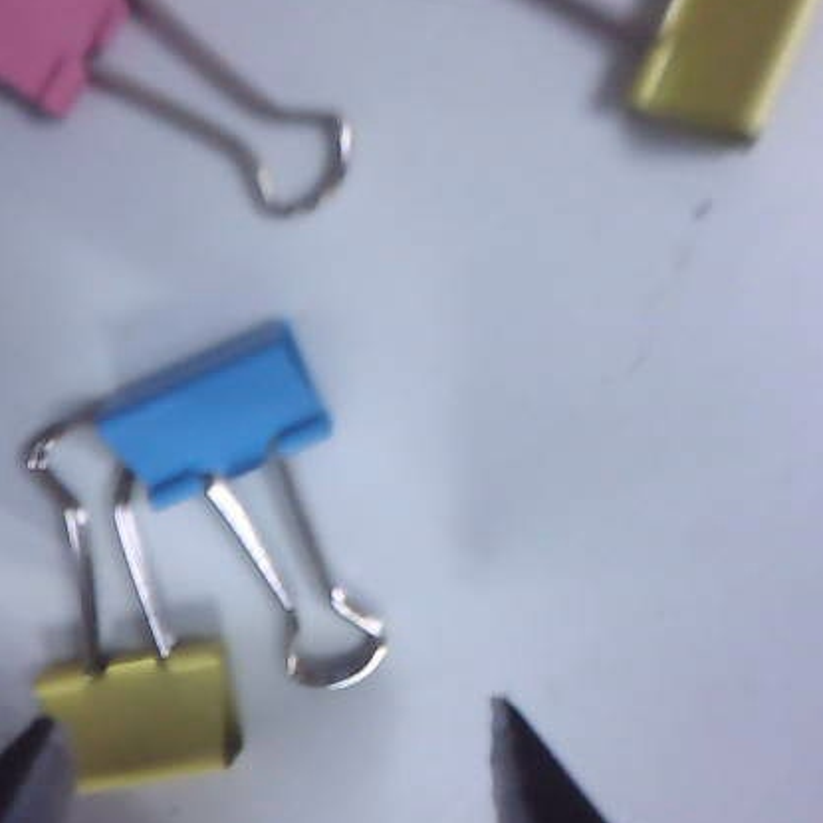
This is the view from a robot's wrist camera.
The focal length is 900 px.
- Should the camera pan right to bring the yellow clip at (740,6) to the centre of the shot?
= yes
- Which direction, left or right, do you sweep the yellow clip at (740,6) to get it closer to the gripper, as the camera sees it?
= left
